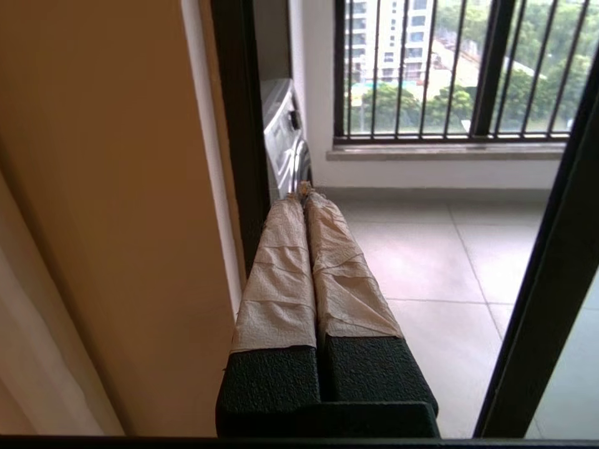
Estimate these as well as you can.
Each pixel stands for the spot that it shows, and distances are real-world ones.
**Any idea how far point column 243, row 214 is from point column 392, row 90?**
1.76 m

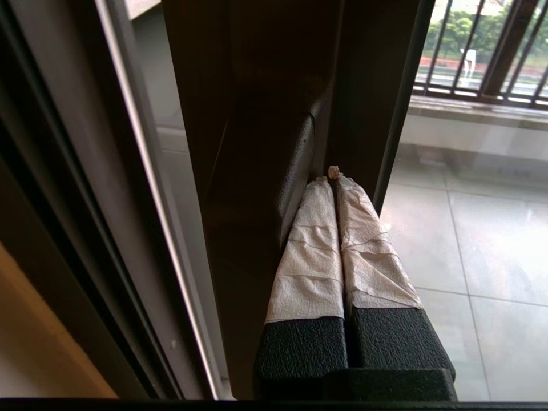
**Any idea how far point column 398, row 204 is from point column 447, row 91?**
0.62 m

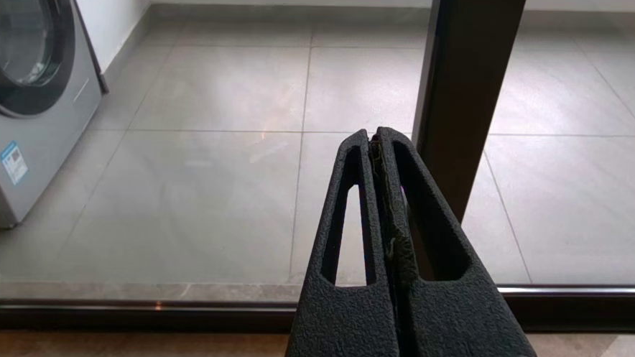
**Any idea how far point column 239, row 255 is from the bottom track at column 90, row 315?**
0.36 m

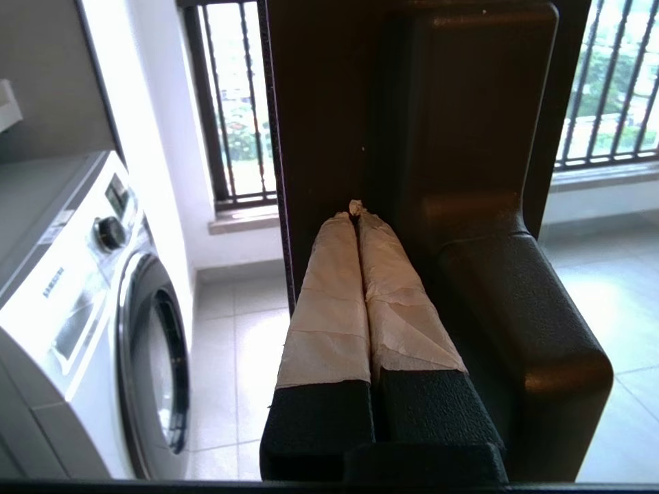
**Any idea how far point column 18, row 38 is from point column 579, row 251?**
2.08 m

